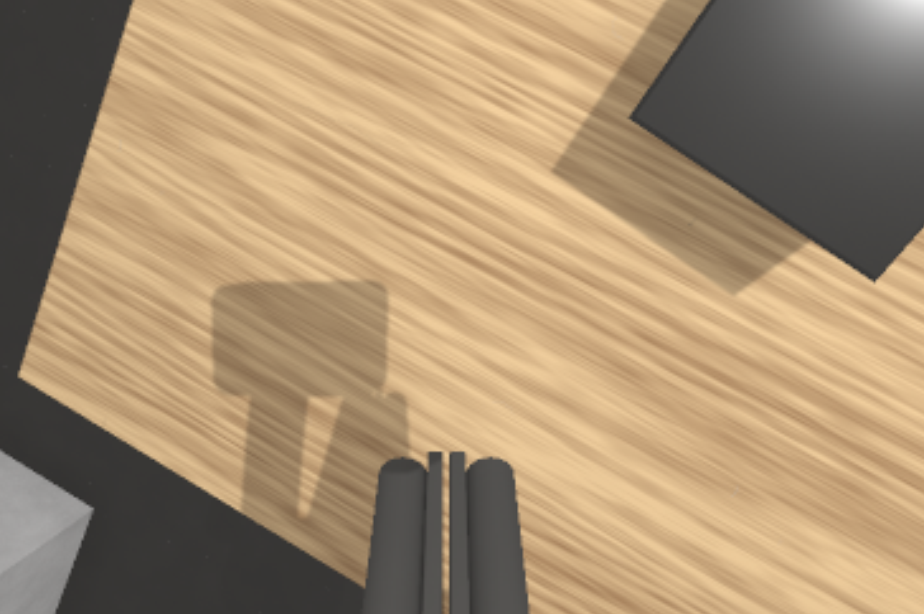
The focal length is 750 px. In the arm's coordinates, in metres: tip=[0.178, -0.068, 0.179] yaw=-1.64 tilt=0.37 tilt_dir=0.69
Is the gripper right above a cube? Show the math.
Cube: pixel (864, 59)
Where the gripper would land: (555, 302)
Offset right in the picture ≈ 0.063 m
Offset up in the picture ≈ 0.065 m
Picture right, in the arm's axes = (cos(yaw), sin(yaw)) = (cos(-1.64), sin(-1.64)) = (-0.069, -0.998)
Picture up, in the arm's axes = (-sin(yaw), cos(yaw)) = (0.998, -0.069)
Move = offset right * picture right + offset up * picture up = 0.063 * (-0.069, -0.998) + 0.065 * (0.998, -0.069) = (0.061, -0.067) m
Goal = tip + move = (0.178, -0.068) + (0.061, -0.067) = (0.239, -0.135) m
Distance to move = sqrt(0.061^2 + (-0.067)^2) = 0.091 m
Lined up (within 0.02 m)? 0.091 >= 0.02, so no
